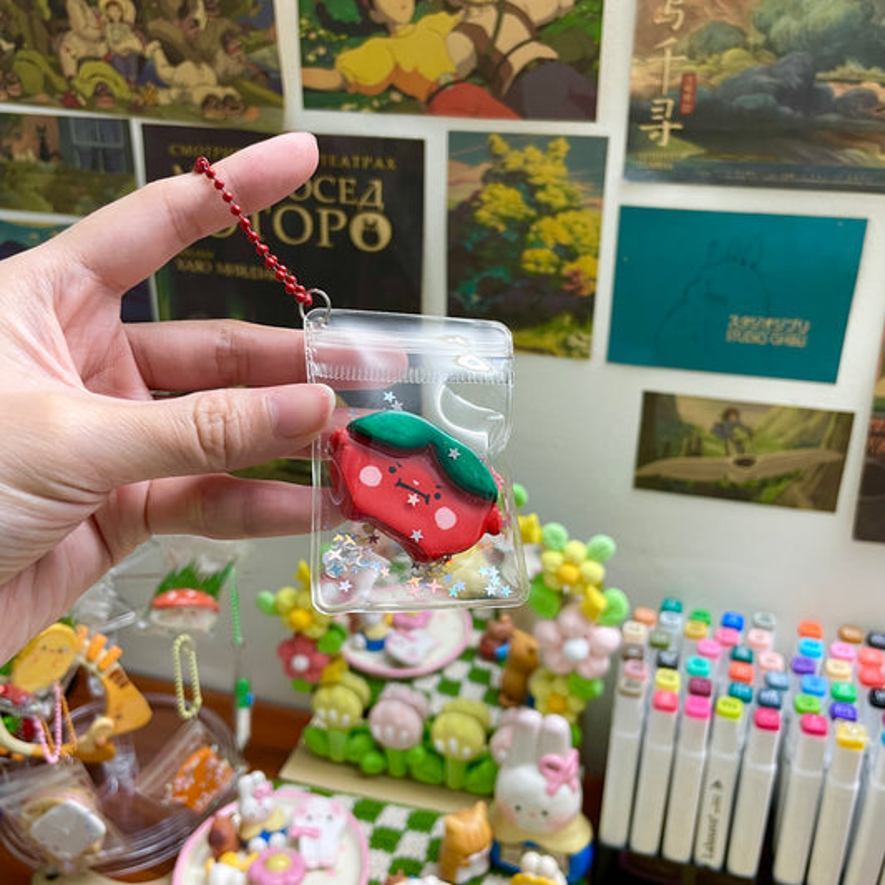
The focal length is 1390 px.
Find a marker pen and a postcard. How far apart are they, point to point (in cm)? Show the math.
Marker pen: pixel (623, 756), depth: about 72.2 cm
Postcard: pixel (303, 229), depth: about 76.0 cm
Difference across the image: about 32.7 cm
Depth difference = 76.0 - 72.2 = 3.8 cm
Straight-line distance = sqrt(difference across the image^2 + depth difference^2) = sqrt(32.7^2 + 3.8^2) = 32.9 cm
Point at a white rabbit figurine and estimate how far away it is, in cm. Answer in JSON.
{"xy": [540, 797], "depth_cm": 70.7}
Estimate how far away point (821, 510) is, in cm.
74.8
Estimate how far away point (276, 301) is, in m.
0.776
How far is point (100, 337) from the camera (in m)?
0.597
